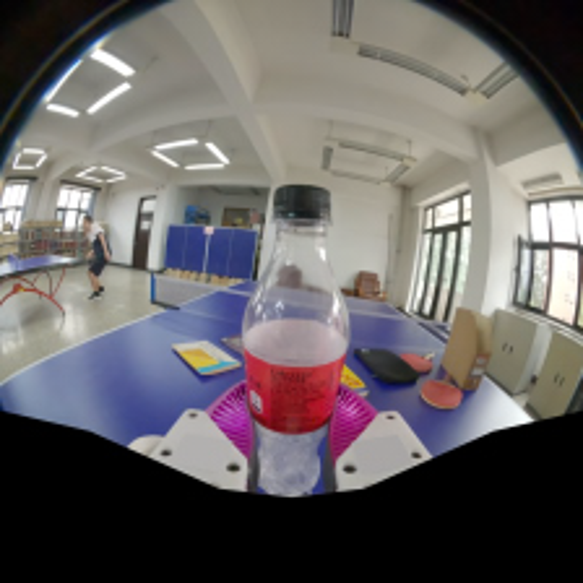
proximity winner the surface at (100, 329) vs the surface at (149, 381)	the surface at (149, 381)
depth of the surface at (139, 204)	661 centimetres
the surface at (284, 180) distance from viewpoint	582 centimetres
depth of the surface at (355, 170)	525 centimetres
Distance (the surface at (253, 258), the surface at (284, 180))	236 centimetres
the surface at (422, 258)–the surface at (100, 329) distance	681 centimetres
